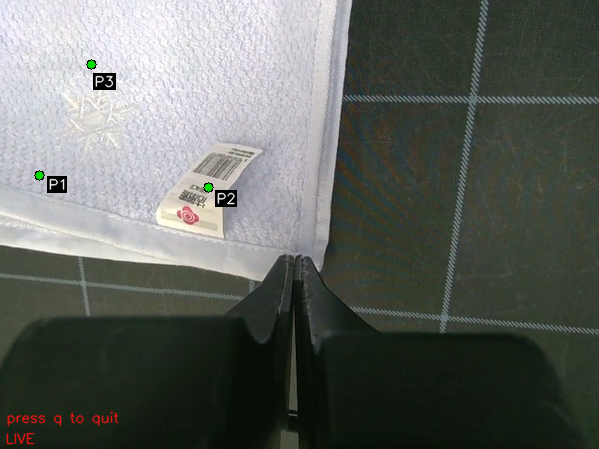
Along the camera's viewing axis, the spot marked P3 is 18.1 centimeters out.
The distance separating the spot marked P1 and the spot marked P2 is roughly 10.4 centimeters.
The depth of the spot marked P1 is 19.8 centimeters.
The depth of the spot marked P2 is 17.0 centimeters.
